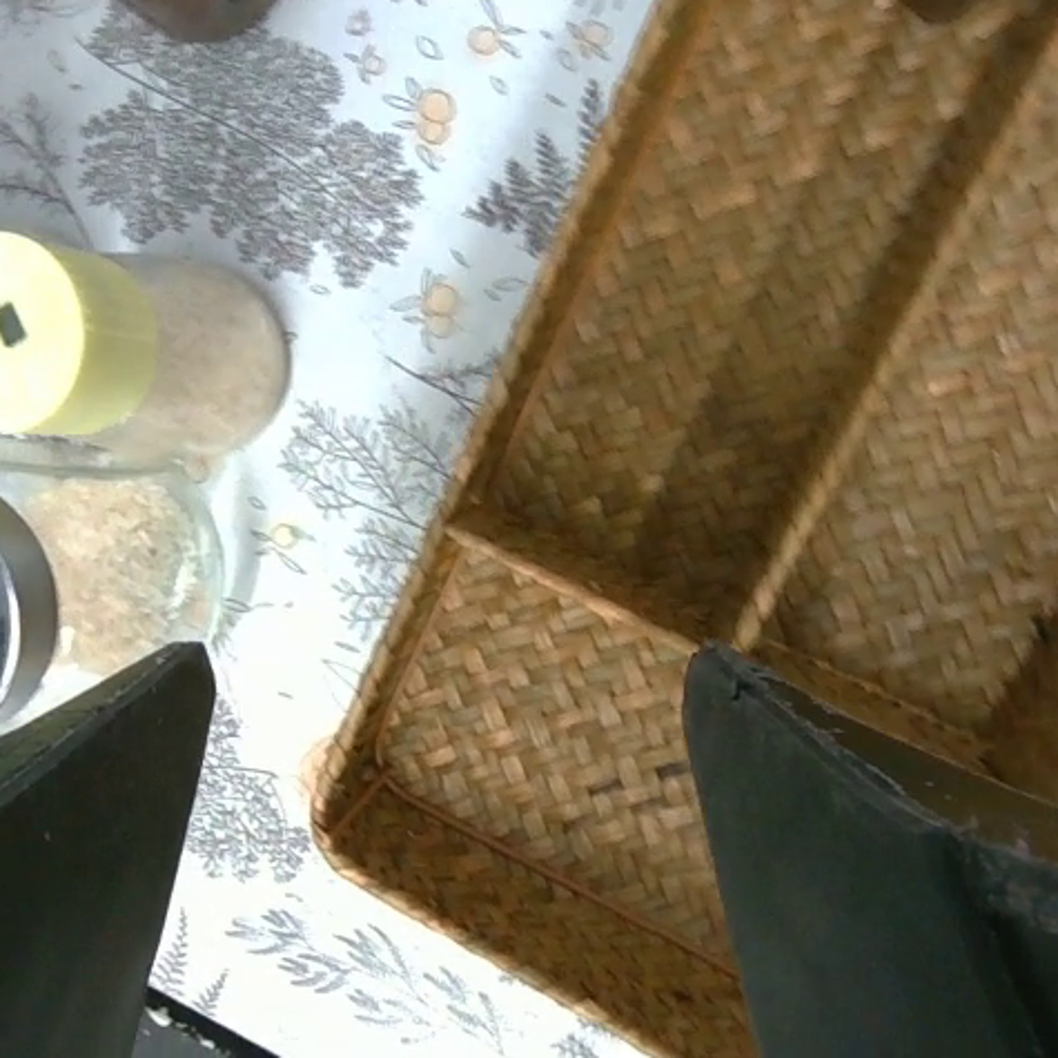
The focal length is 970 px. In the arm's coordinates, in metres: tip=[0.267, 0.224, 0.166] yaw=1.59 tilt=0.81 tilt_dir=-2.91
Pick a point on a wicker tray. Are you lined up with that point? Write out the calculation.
Wicker tray: at (927, 433)
Where the gripper would land if it went straight down: (534, 572)
Gap right in the picture ≈ 0.106 m
Gap up in the picture ≈ 0.036 m
Picture right, in the arm's axes = (cos(yaw), sin(yaw)) = (cos(1.59), sin(1.59)) = (-0.019, 1.000)
Picture up, in the arm's axes = (-sin(yaw), cos(yaw)) = (-1.000, -0.019)
Move = gap right × picture right + gap up × picture up = 0.106 × (-0.019, 1.000) + 0.036 × (-1.000, -0.019) = (-0.038, 0.105) m
Goal = tip + move = (0.267, 0.224) + (-0.038, 0.105) = (0.229, 0.329) m
Length of the move = √((-0.038)² + 0.105²) = 0.112 m
Lined up (within 0.02 m)? 0.112 ≥ 0.02, so no
